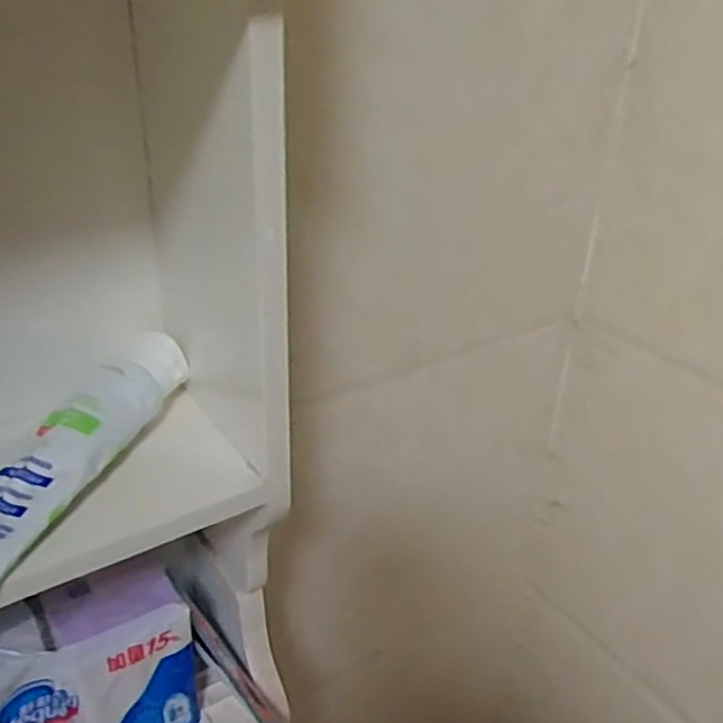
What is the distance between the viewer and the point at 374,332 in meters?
0.508

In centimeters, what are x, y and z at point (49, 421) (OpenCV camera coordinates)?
(-13.7, 2.6, 32.5)

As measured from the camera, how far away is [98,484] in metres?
0.311

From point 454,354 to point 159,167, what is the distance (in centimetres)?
28.3

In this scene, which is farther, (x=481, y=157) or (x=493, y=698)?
(x=493, y=698)

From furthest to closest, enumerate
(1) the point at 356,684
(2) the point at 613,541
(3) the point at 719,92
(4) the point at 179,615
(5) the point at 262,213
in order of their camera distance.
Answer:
(1) the point at 356,684 → (2) the point at 613,541 → (3) the point at 719,92 → (4) the point at 179,615 → (5) the point at 262,213

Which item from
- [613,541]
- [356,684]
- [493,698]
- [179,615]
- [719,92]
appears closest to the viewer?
[179,615]

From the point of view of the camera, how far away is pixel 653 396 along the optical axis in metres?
0.581

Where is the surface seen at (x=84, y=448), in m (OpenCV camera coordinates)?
(-0.116, 0.037, 0.311)

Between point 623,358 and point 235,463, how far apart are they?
370 mm

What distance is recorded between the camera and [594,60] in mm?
500

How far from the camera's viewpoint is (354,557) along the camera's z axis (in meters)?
0.666

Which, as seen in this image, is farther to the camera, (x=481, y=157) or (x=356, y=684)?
(x=356, y=684)

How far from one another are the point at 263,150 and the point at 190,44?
3.90 inches

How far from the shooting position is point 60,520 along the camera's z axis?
11.35 inches

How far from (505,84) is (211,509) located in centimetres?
31.9

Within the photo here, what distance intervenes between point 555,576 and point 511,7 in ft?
1.726

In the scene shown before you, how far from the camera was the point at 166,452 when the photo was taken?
0.338 meters

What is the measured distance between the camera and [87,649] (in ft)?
1.144

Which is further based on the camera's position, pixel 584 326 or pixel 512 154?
pixel 584 326

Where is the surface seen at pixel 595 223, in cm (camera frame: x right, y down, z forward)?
(17.7, -10.4, 58.1)

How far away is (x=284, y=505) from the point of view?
345 millimetres

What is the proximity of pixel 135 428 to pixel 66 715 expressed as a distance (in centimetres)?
16.3
